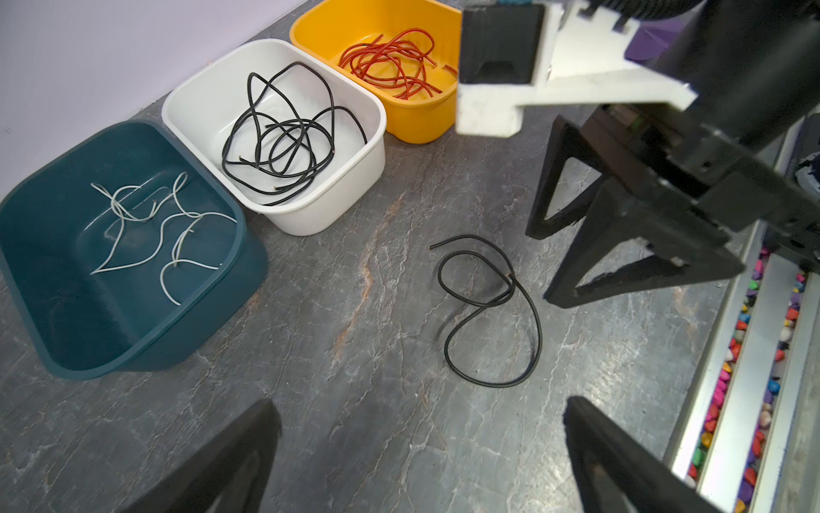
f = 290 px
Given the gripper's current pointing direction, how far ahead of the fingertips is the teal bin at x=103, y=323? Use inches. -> 6.1 in or so.
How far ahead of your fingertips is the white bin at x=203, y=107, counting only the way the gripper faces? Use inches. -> I'd say 13.0 in.
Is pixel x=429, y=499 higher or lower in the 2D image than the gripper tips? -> In the 2D image, pixel x=429, y=499 appears lower than the gripper tips.
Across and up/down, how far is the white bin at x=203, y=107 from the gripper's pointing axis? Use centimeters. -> Move the gripper 25.4 cm to the left and 7.8 cm up.
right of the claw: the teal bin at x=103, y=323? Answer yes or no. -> no
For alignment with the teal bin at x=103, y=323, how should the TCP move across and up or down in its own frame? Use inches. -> The in-plane displacement from the gripper axis to the teal bin at x=103, y=323 amounts to 11.3 in to the left and 3.4 in down.
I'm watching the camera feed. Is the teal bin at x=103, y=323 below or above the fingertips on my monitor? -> The teal bin at x=103, y=323 appears above the fingertips in the photo.
